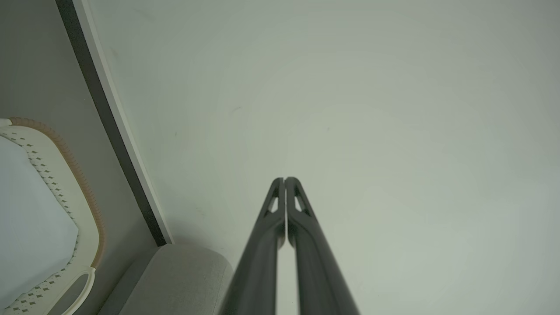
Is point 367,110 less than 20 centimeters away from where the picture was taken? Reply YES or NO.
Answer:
NO
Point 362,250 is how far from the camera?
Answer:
83.3 centimeters
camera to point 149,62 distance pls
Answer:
49.9 centimeters
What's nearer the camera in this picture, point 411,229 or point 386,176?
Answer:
point 386,176
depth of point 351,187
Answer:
67.8 centimeters
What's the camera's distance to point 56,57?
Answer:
44.5 centimeters
